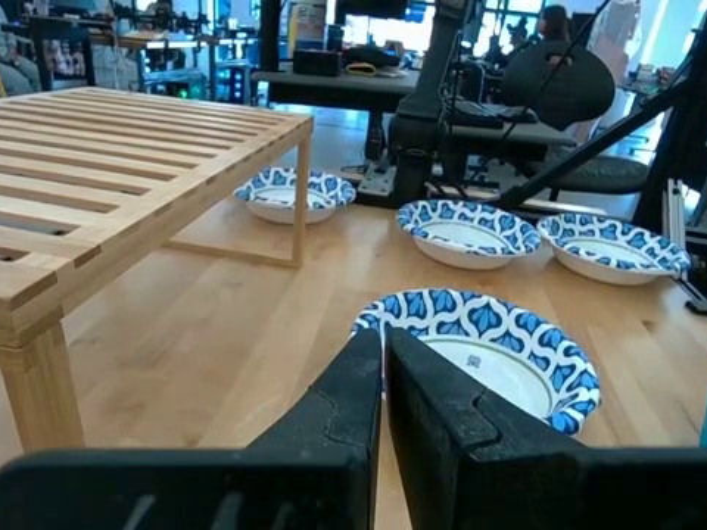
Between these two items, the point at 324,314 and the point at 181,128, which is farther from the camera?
the point at 324,314

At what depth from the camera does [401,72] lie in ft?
4.24

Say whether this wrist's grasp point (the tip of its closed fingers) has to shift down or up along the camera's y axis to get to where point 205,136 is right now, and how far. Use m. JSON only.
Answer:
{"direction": "up", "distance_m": 0.118}

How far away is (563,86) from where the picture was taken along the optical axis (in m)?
1.67

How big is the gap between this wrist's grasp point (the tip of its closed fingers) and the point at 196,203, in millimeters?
178

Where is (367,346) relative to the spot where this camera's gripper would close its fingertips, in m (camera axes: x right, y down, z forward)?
(-0.005, -0.004, -0.017)

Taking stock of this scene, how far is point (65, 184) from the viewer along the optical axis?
0.756 ft

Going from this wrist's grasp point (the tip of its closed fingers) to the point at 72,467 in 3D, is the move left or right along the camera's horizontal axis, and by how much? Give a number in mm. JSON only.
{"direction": "left", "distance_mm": 28}

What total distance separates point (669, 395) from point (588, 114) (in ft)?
5.04

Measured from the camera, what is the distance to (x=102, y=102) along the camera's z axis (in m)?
0.43

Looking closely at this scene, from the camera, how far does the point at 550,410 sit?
35.4 centimetres

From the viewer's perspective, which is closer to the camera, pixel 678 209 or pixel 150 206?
pixel 150 206

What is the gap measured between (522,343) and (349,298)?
18.2 centimetres

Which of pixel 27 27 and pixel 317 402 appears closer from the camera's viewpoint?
pixel 317 402

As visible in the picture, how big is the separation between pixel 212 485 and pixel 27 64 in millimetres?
4065

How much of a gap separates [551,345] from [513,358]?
3.4cm

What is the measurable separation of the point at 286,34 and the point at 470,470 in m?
1.36

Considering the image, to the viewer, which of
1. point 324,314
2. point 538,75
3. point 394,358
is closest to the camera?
point 394,358

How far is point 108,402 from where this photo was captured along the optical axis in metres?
0.33

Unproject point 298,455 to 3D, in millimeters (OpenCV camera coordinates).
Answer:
(-4, 14, 35)

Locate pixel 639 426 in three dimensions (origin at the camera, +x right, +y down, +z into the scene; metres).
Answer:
(0.228, 0.129, 0.380)

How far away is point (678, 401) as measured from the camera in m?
0.41

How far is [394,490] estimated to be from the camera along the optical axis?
0.975 ft

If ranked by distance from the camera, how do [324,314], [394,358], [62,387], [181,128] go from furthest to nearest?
1. [324,314]
2. [181,128]
3. [62,387]
4. [394,358]

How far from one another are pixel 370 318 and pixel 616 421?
21.3cm

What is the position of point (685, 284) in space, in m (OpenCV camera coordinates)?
(0.433, 0.026, 0.625)

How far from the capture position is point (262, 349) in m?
0.41
